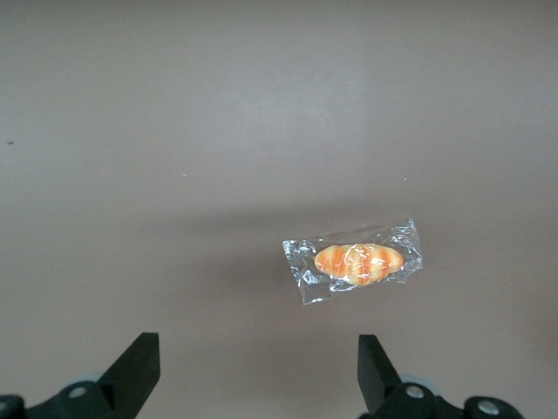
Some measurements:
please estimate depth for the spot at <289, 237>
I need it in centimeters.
51.6 cm

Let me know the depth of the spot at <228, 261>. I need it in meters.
0.522 m

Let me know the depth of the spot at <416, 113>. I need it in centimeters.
48.5 cm

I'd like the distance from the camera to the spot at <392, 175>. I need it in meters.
0.501 m

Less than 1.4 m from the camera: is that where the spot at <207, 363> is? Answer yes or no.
yes

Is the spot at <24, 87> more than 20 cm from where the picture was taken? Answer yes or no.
yes

